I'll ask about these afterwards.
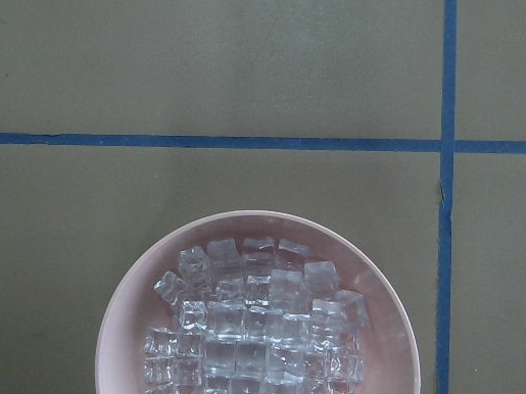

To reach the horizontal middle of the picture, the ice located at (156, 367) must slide right.
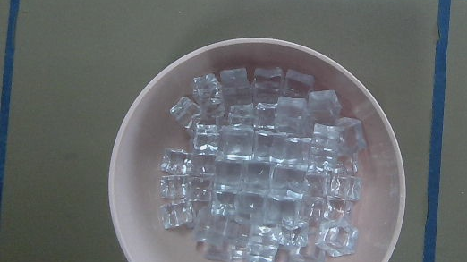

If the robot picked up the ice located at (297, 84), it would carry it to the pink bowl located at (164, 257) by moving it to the left in the frame.
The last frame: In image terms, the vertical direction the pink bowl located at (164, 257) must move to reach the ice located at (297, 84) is up.
